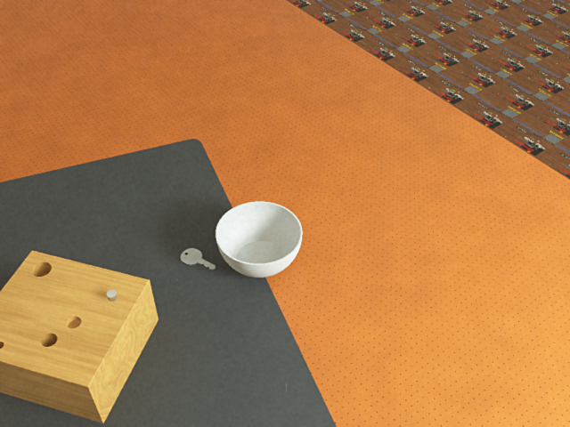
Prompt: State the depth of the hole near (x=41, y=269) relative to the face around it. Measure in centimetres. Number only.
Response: 1.9

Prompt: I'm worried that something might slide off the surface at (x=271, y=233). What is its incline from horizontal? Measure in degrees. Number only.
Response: 53

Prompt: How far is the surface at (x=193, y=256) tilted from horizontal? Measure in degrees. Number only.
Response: 0

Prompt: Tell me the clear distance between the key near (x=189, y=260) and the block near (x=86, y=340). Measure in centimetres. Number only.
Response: 8.7

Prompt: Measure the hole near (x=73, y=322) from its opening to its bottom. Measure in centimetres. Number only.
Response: 0.6

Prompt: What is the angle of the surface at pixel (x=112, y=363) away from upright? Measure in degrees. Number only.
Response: 0

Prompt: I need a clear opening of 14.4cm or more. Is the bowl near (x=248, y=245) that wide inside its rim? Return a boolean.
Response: False

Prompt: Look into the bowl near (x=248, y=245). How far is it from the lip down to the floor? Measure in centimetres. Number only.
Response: 5.0

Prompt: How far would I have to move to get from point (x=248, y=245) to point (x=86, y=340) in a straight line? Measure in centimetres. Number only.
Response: 25.6

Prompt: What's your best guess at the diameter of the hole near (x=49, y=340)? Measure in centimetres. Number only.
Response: 1.6

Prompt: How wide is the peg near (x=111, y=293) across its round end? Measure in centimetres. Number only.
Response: 1.0

